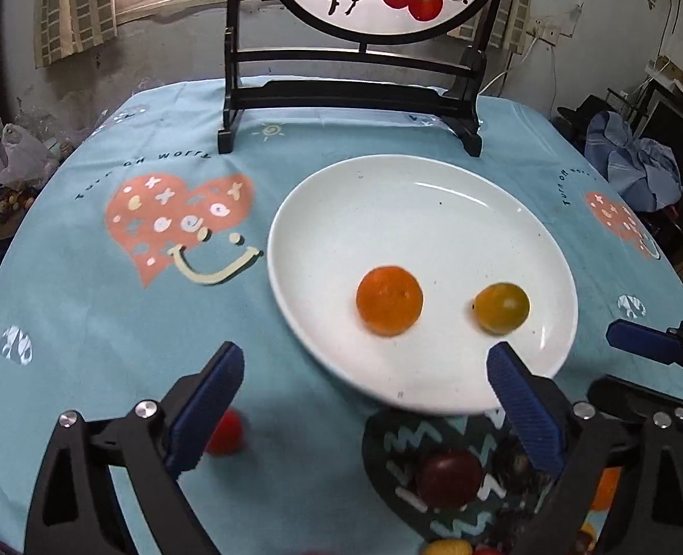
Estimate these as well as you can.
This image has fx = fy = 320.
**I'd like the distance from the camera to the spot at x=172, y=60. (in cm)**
About 73.6 cm.

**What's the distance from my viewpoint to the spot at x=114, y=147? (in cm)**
About 32.1 cm.

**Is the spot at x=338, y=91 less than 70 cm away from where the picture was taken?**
Yes.

